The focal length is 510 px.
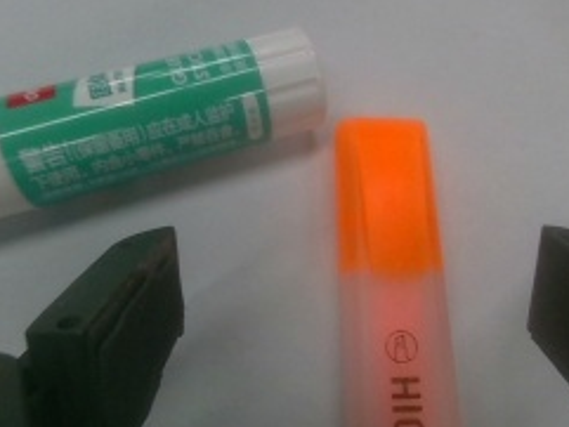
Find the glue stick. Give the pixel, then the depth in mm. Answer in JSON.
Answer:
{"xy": [90, 133], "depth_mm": 113}

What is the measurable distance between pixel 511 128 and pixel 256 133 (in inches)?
2.96

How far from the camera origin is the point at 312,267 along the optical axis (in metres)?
0.129

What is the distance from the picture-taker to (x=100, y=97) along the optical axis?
0.113m

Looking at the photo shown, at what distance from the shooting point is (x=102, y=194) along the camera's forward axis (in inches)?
5.21

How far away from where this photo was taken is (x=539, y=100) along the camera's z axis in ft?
0.491

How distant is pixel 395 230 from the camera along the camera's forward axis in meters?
0.118

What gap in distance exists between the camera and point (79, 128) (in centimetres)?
11.2

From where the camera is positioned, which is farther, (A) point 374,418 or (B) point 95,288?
(A) point 374,418

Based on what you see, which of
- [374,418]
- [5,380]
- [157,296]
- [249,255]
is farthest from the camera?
[249,255]

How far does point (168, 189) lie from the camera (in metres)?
0.134

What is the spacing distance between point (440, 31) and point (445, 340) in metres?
0.095

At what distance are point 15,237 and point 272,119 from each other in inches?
2.72

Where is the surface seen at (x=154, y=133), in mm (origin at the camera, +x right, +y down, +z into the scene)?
(-29, -18, 117)

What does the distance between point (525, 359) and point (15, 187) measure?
12.6 centimetres

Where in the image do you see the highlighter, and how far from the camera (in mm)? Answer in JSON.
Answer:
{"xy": [393, 298], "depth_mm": 113}

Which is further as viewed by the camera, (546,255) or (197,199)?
(197,199)

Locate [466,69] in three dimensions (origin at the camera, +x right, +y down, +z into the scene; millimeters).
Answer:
(54, -43, 152)

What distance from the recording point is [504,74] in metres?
0.152
